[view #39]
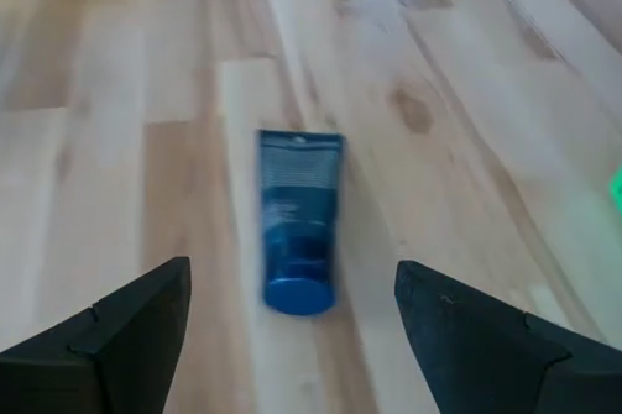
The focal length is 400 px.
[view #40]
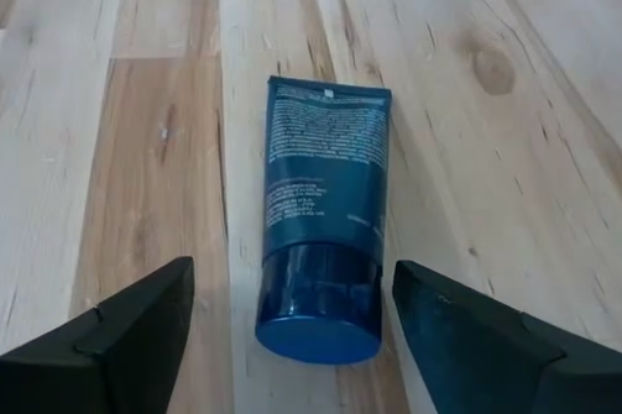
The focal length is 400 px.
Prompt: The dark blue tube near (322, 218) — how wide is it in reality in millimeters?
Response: My estimate is 31 mm.

